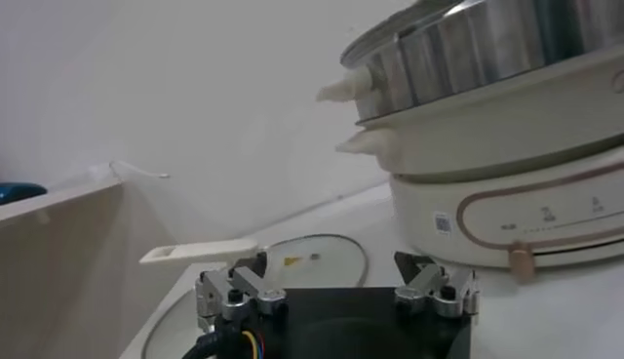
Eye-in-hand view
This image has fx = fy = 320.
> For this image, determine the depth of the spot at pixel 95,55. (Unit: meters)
about 0.665 meters
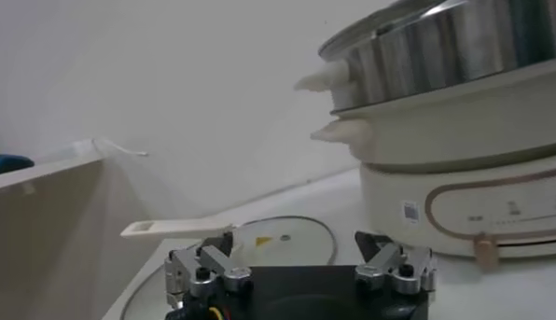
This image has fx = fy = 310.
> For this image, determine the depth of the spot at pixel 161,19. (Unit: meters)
about 0.669 meters
